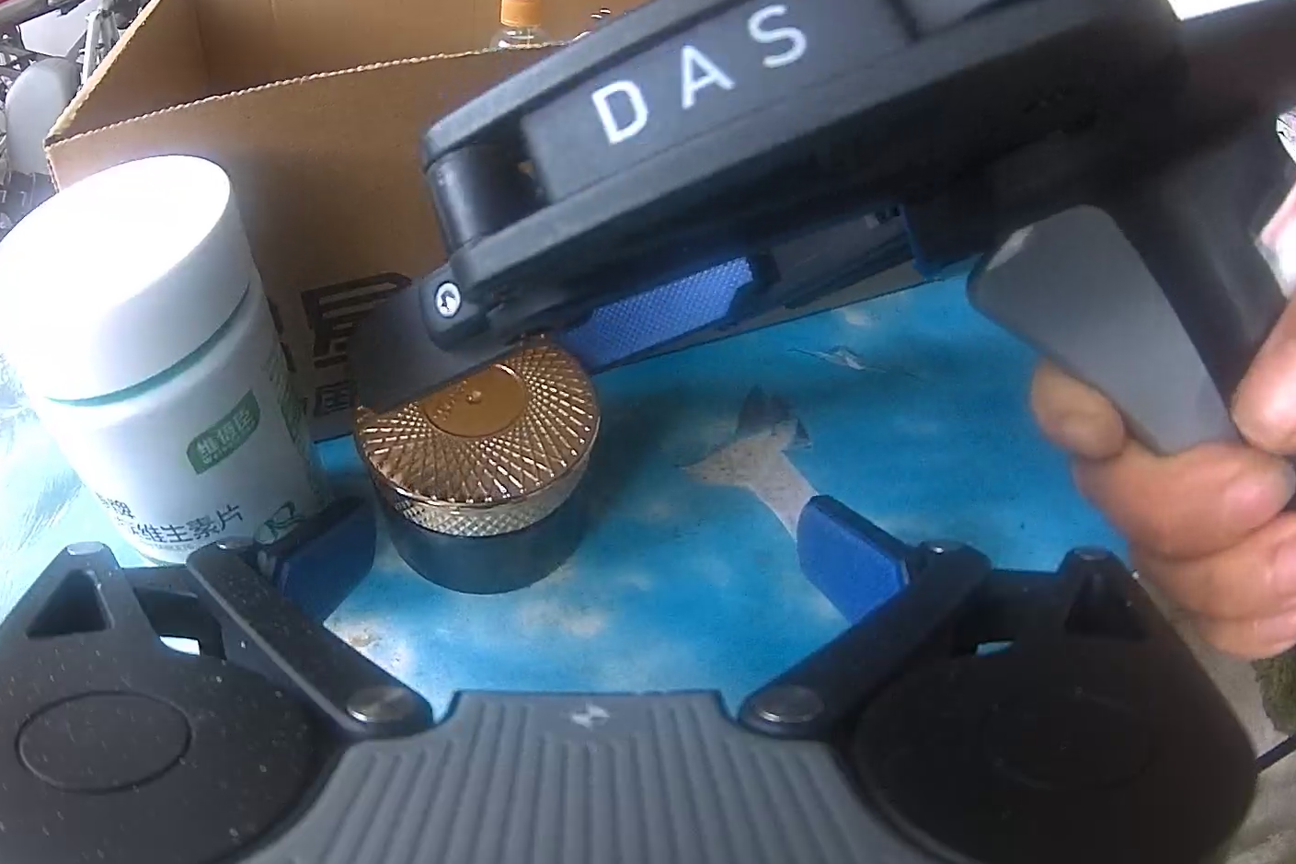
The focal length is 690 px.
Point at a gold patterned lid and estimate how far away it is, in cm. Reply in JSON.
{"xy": [480, 456], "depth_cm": 15.1}
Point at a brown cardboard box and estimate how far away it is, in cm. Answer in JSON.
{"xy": [373, 37], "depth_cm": 32.5}
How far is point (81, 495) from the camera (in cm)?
18.0
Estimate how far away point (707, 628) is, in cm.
16.8
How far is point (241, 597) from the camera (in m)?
0.08
